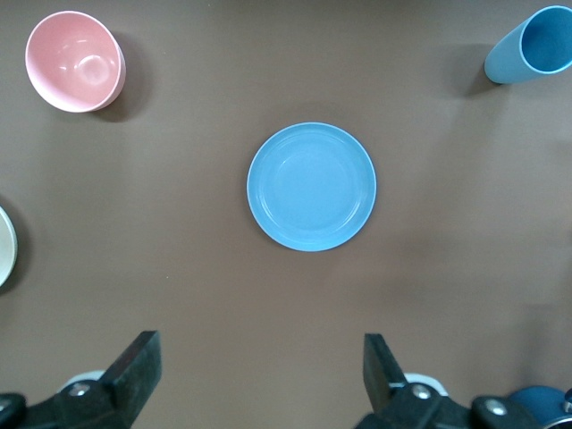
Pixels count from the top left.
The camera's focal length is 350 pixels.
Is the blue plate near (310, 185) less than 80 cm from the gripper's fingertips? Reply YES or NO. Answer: YES.
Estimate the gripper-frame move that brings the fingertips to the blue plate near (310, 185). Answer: Right: 5.0 cm, up: 6.3 cm, forward: 39.4 cm.
